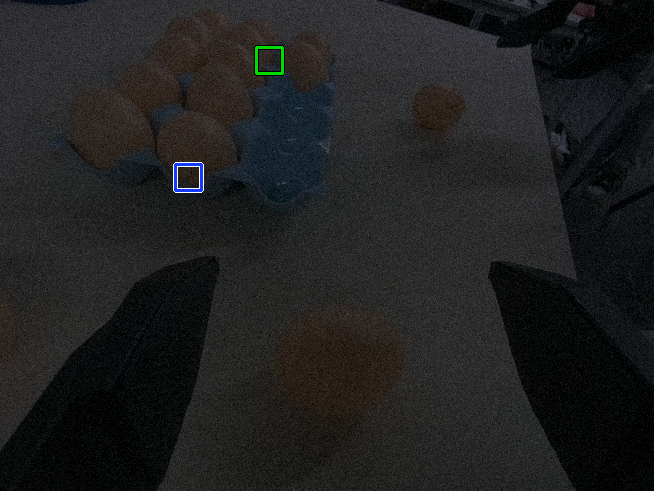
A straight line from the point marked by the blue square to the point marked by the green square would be 136 millimeters long.
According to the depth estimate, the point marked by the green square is 299 millimeters from the camera.
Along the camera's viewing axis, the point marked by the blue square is 214 millimeters out.
